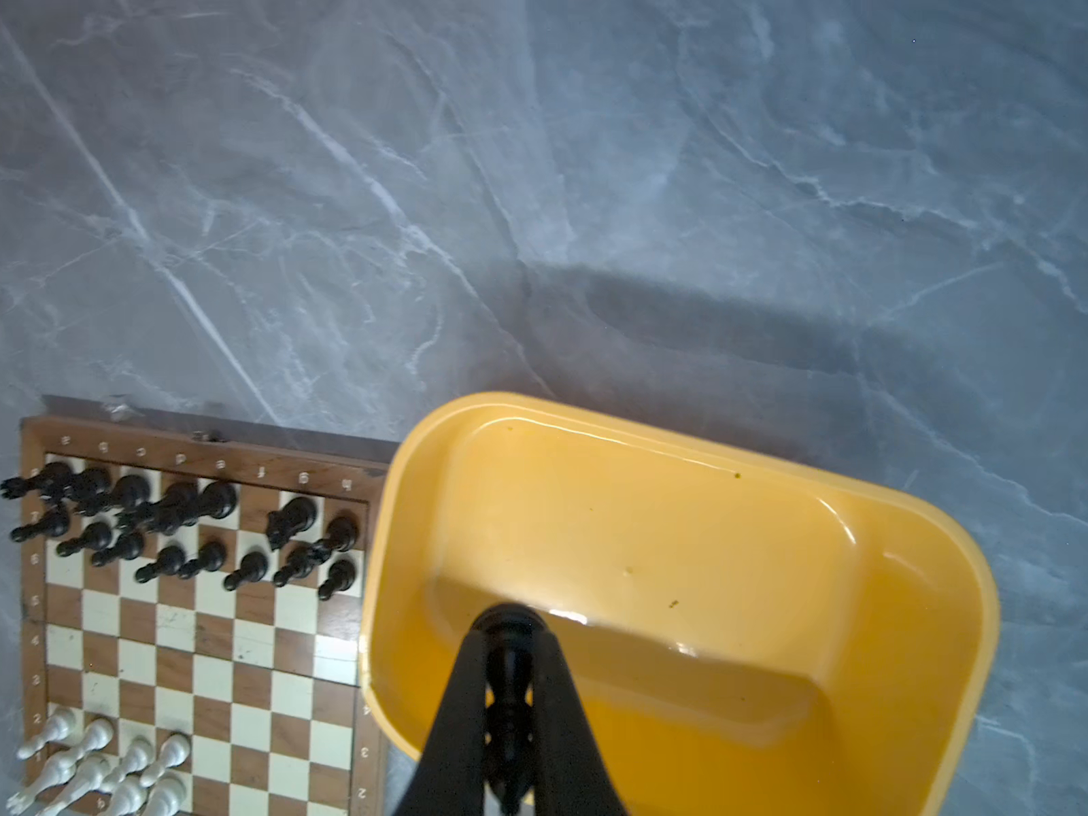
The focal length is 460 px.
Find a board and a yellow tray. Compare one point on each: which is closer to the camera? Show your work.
Board: at (168, 655), depth ≈ 27.9 cm
Yellow tray: at (766, 602), depth ≈ 24.2 cm
Comparison: 24.2 < 27.9
Answer: yellow tray
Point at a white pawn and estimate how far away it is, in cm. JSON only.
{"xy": [59, 723], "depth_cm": 28.6}
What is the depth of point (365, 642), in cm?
20.3
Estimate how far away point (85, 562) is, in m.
0.281
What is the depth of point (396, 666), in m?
0.224
